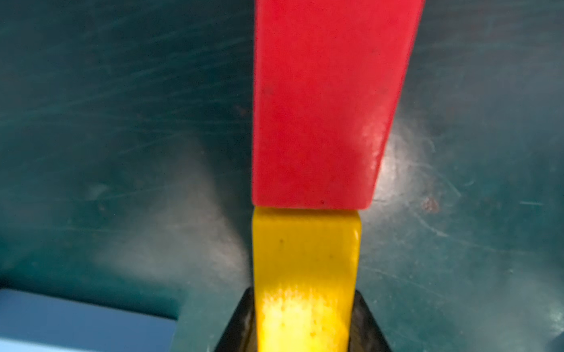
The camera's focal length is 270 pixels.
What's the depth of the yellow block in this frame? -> 7.3 cm
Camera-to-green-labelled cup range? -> I can't answer that: there isn't a green-labelled cup in the photo.
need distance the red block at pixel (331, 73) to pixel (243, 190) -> 4.2 cm
